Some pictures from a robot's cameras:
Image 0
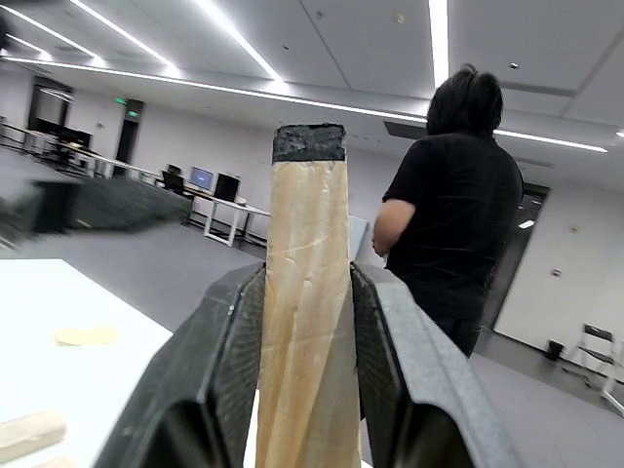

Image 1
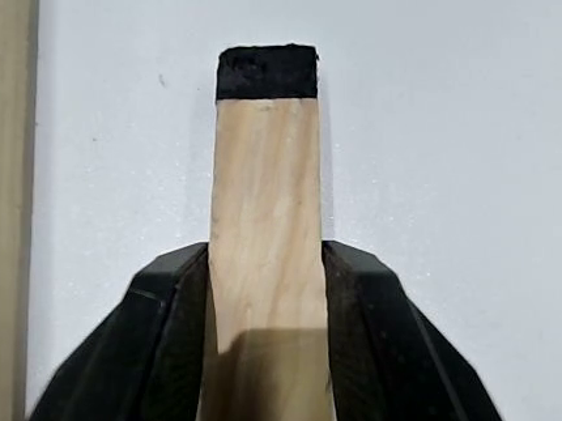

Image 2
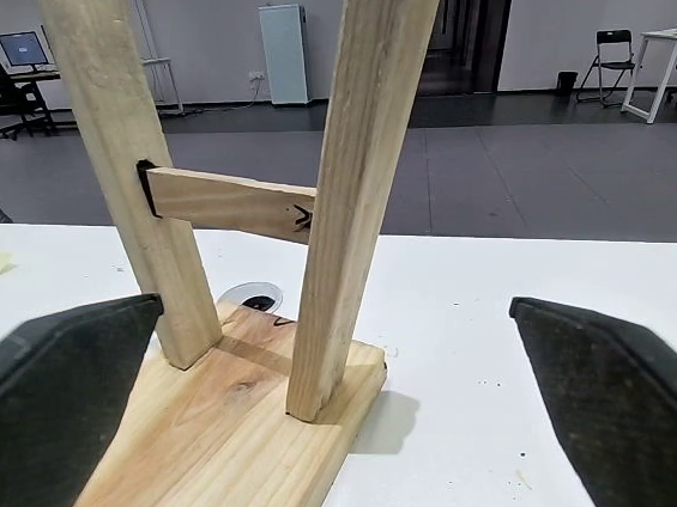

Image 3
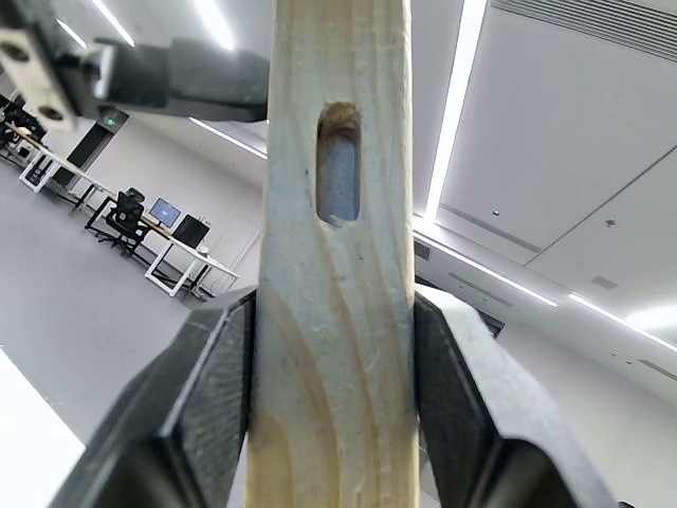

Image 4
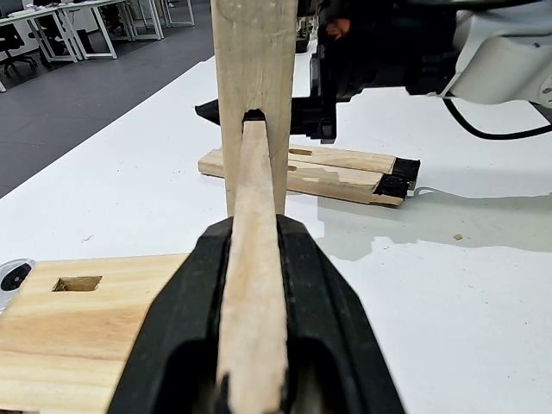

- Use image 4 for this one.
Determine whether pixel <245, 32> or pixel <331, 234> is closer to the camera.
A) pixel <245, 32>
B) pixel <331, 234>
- A
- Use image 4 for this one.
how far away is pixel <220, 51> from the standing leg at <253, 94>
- 22mm
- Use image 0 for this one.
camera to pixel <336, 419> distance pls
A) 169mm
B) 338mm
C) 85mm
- C
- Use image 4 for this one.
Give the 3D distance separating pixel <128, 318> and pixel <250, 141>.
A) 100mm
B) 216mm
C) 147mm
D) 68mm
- C
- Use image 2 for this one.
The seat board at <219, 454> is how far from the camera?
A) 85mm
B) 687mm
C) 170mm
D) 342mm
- C
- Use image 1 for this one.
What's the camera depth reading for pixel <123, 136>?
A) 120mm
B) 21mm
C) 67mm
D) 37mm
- A
